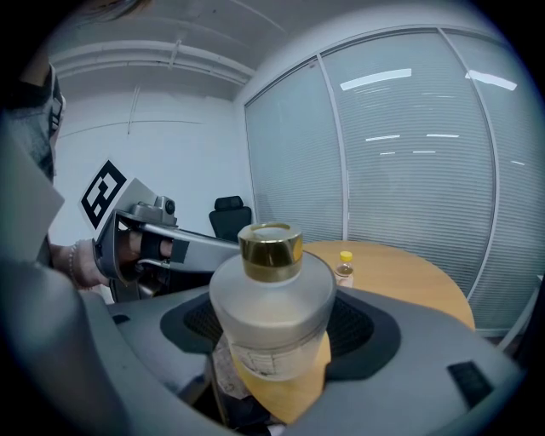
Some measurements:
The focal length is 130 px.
Input: how much further back is the bottle @ column 344, row 267 compared to the container @ column 272, row 314
Roughly is fine.
Output: 319 millimeters
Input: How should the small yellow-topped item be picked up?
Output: Close the gripper gently around its body below the yellow cap and keep it upright while lifting.
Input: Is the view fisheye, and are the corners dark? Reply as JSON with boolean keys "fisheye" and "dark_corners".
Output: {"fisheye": true, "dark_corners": true}
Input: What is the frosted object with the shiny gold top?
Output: A bottle with a gold cap
Input: Measure the straight-line distance from the bottle @ column 344, row 267 to the container @ column 272, row 314. Roughly is fine.
Output: 407 millimeters
